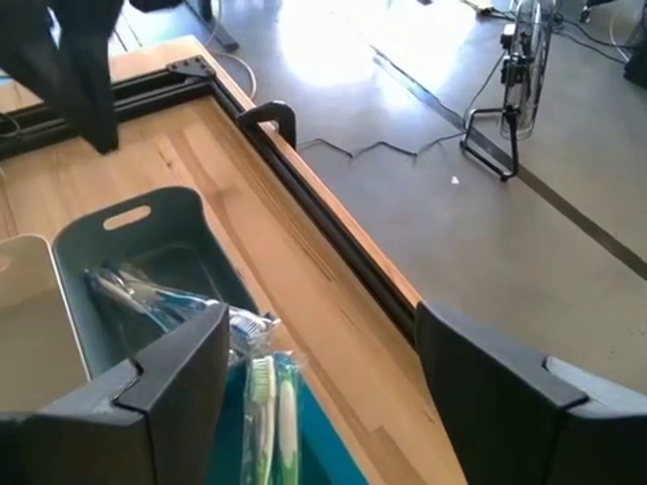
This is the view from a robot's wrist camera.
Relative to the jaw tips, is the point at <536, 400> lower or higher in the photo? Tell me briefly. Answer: In the photo, the point at <536, 400> appears lower than the jaw tips.
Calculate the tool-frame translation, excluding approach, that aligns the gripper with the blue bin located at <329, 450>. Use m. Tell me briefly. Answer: The gripper should go 0.020 meters right and 0.205 meters down.
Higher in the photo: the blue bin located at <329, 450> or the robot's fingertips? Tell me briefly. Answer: In the photo, the robot's fingertips appear higher than the blue bin located at <329, 450>.
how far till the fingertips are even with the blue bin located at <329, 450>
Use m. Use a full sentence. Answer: For the fingertips to be even with the blue bin located at <329, 450>, the arm must advance 0.154 meters.
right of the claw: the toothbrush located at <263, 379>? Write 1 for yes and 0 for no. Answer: 0
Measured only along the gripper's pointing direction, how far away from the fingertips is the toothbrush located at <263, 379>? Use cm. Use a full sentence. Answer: The remaining forward travel before the fingers are even with the toothbrush located at <263, 379> is 16.4 centimeters.
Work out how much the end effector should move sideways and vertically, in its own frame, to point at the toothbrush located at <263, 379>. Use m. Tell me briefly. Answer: Move 0.029 meters left and 0.147 meters down.
